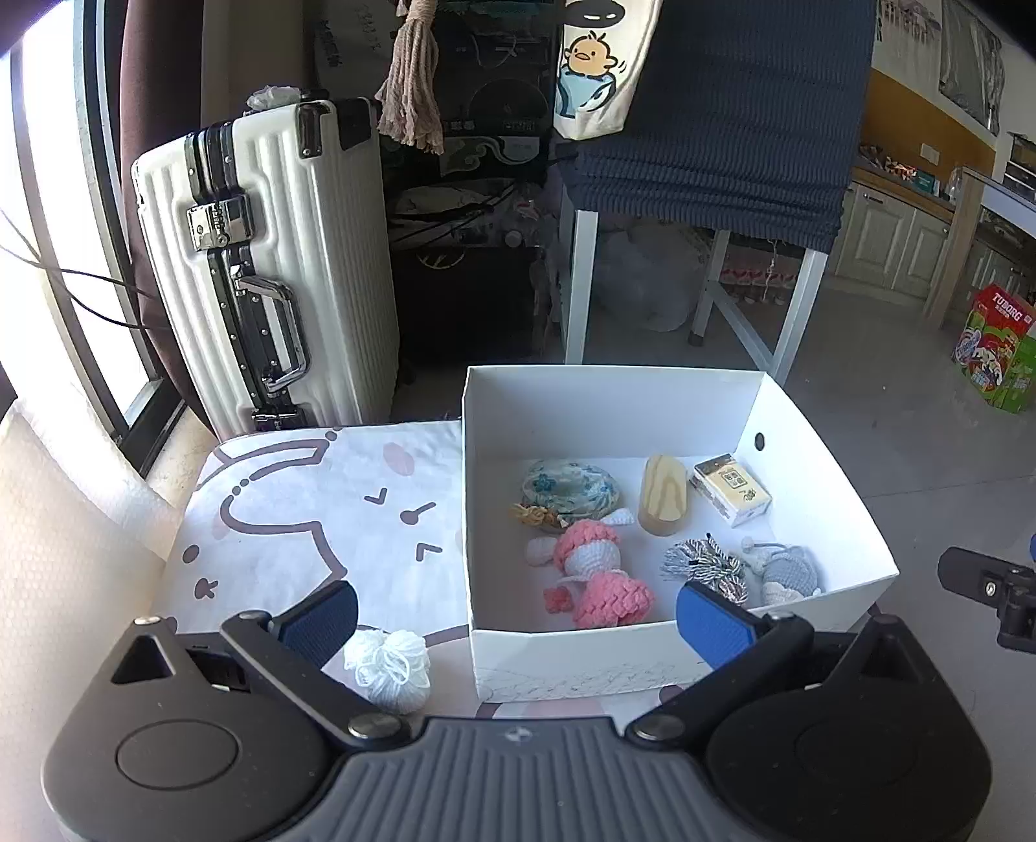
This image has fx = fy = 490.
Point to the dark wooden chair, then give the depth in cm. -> I don't see the dark wooden chair anywhere in the frame.
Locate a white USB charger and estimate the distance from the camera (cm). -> I can't find the white USB charger in this picture.
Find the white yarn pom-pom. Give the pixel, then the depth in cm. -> [389, 668], 28.1 centimetres
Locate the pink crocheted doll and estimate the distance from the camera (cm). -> [599, 570], 35.1 centimetres
